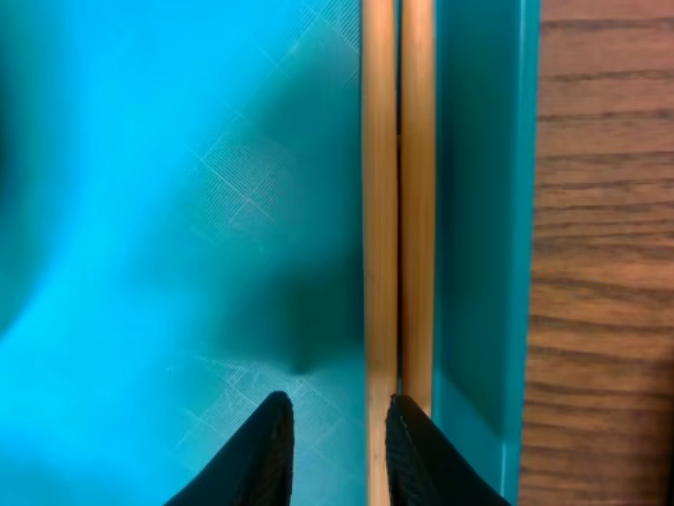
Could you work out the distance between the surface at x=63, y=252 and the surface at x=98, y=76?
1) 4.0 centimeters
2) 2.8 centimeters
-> 1
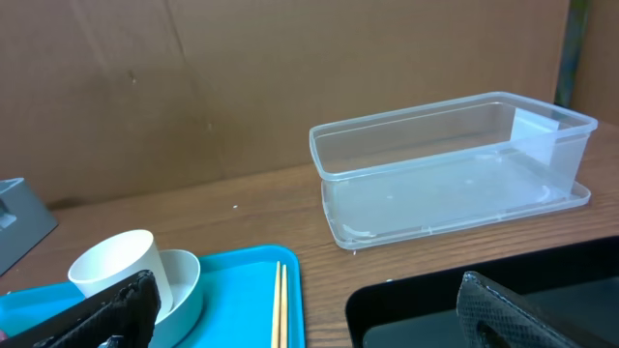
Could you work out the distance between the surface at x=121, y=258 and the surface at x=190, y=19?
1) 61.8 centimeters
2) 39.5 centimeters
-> 2
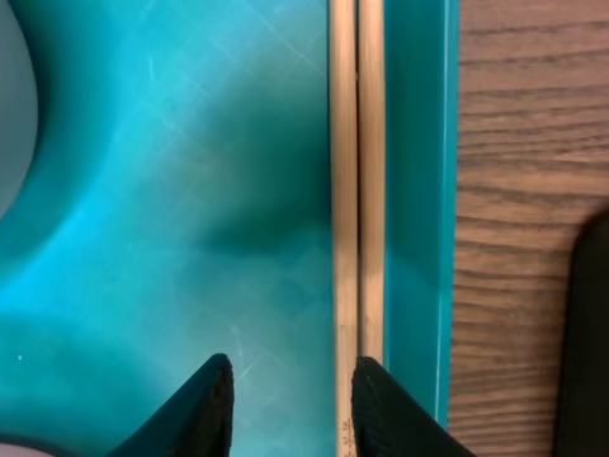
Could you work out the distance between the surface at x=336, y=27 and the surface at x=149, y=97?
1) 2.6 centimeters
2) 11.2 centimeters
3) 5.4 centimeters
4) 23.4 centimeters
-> 3
